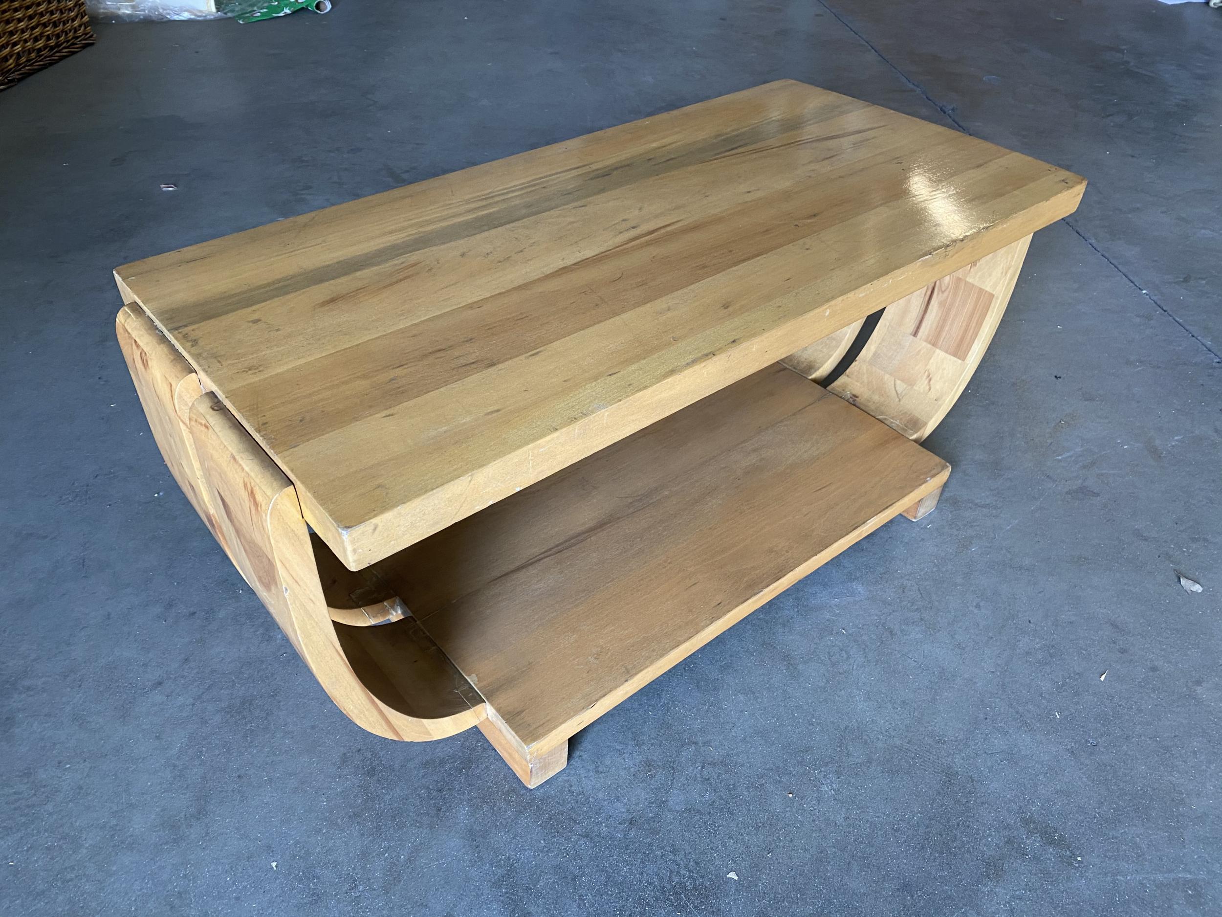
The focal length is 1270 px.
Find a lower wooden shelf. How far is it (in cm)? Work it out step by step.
Position in the image: (654, 546)
Endpoints: (375, 629), (898, 433)
Span in the image = sqrt((898 - 375)^2 + (629 - 433)^2) = 559 px
True span ≈ 59.8 cm
Depth = focal length * true span / span in the image = 1270 * 59.8 / 559 = 135.9 cm
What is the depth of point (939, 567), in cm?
147.7
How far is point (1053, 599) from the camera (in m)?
1.437
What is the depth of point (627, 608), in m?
1.279
